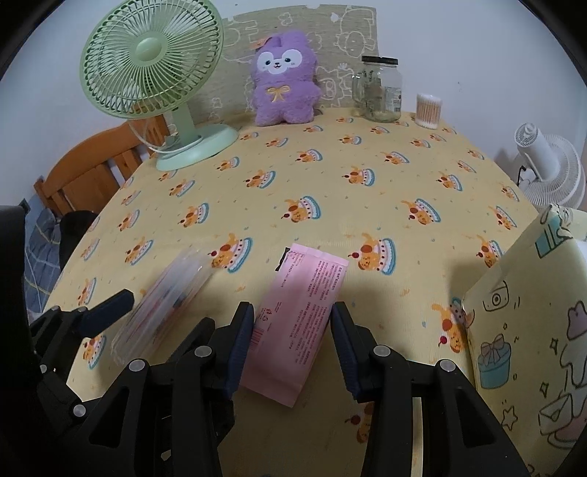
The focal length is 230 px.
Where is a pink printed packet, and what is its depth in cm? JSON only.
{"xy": [304, 289], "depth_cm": 12.6}
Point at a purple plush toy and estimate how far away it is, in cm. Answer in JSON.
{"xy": [282, 87], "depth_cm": 33.8}
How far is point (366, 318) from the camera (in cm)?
13.3
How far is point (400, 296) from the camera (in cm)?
13.8
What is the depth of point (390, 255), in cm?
16.2
